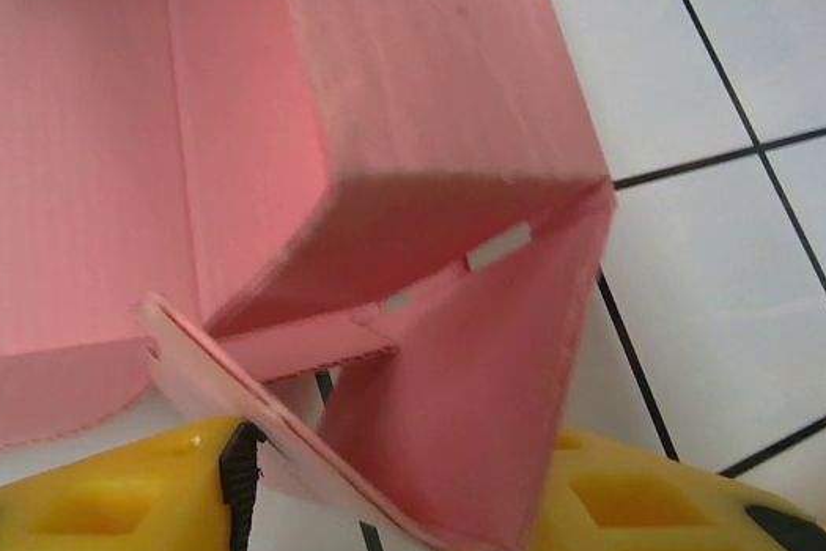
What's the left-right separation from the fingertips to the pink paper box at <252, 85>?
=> left: 1.3 inches
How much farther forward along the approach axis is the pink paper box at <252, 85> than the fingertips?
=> 4.6 inches
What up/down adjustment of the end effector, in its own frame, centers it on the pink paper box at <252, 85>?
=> up: 1.0 inches
